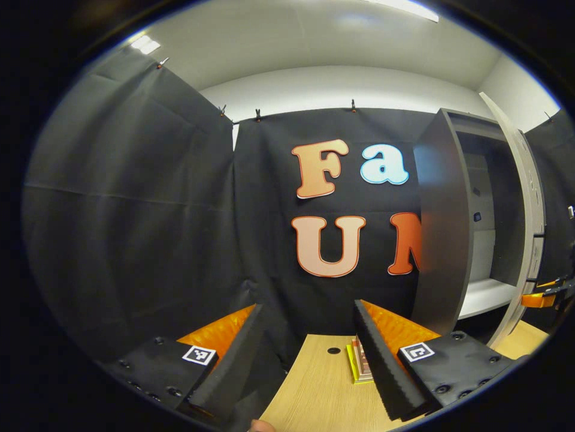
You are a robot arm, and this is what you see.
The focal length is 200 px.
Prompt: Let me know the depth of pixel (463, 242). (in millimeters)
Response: 311 mm

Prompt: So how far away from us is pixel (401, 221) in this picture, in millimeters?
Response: 734 mm

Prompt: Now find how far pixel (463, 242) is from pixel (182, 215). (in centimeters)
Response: 86.1 cm

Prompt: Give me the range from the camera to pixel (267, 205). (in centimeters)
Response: 95.4 cm

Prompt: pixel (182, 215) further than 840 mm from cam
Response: No

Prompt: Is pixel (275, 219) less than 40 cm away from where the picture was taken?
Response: No

